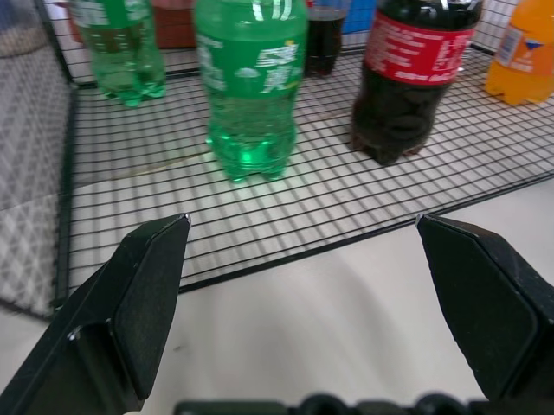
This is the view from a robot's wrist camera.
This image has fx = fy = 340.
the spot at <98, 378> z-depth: 6.0 centimeters
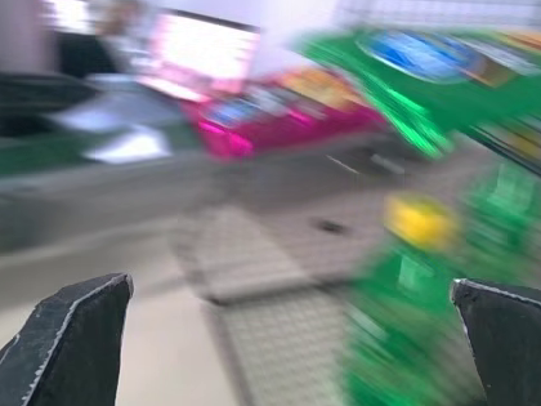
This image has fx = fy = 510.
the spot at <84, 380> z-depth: 7.2 centimeters
